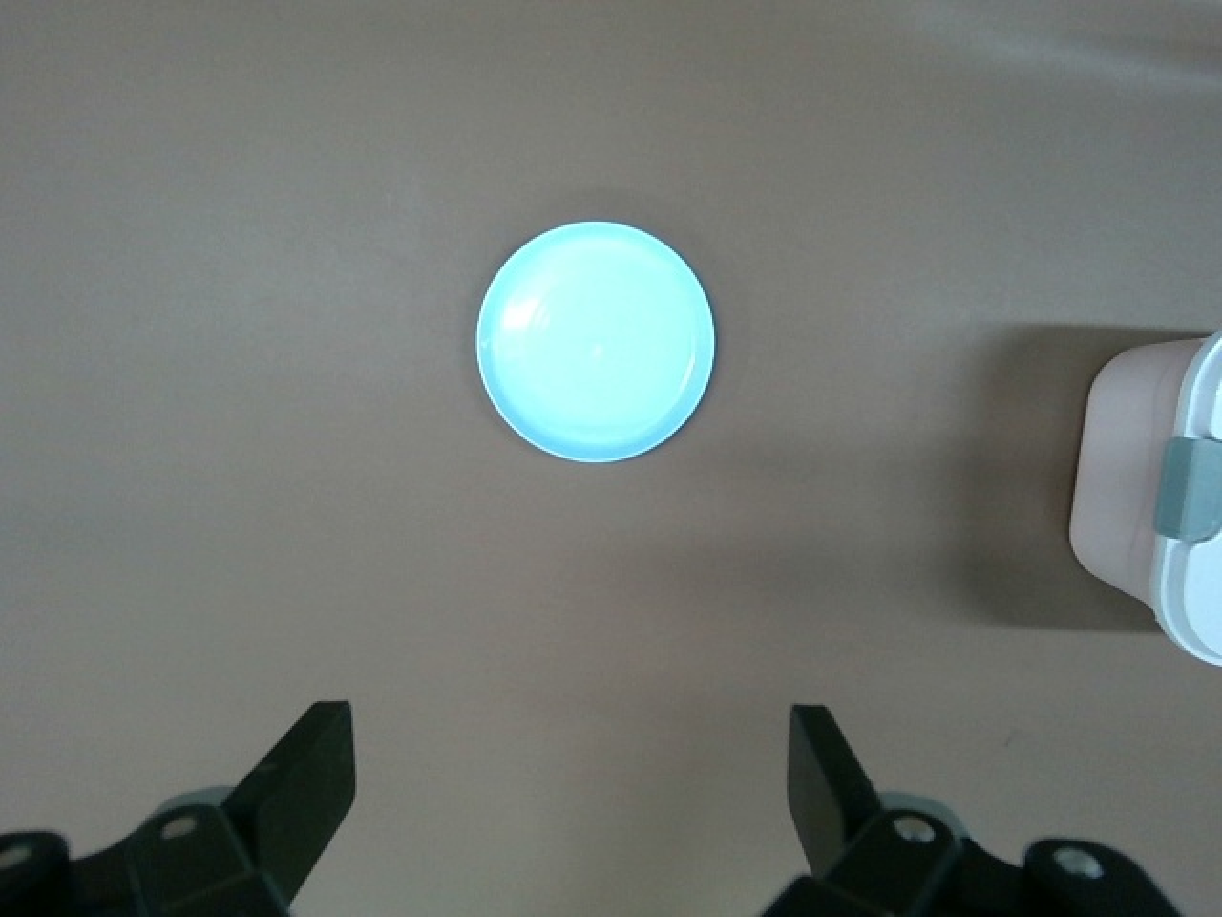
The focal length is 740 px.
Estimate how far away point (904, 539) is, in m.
0.62
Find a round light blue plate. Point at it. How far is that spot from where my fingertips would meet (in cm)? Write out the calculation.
Where the fingertips would meet: pixel (570, 746), depth ≈ 16.4 cm
Round light blue plate: pixel (596, 341), depth ≈ 58.8 cm
Ahead = object depth - fingertip depth = 58.8 - 16.4 = 42.4 cm
Right of the fingertips ≈ -0.6 cm
Down from the fingertips ≈ -16.2 cm
Distance = √(ahead² + right² + down²) = √(42.4² + (-0.6)² + (-16.2)²) = 45.4 cm
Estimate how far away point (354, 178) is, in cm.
57.3
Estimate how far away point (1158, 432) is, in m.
0.50
